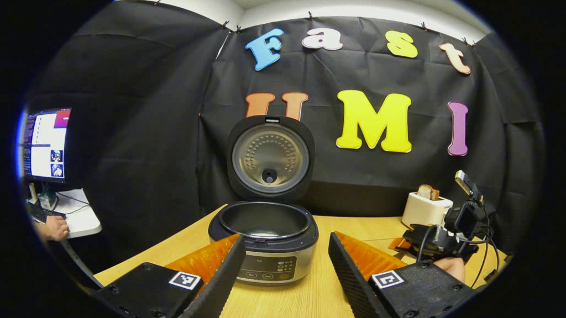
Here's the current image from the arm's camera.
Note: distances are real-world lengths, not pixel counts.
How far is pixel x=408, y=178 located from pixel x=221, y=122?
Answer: roughly 93.7 centimeters
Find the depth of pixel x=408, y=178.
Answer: roughly 59.6 centimeters
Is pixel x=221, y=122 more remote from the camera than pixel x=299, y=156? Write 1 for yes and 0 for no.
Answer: 1
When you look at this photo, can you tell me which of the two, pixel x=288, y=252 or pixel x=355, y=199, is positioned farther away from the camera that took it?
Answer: pixel x=355, y=199
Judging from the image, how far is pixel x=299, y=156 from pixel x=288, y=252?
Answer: roughly 25.8 centimeters
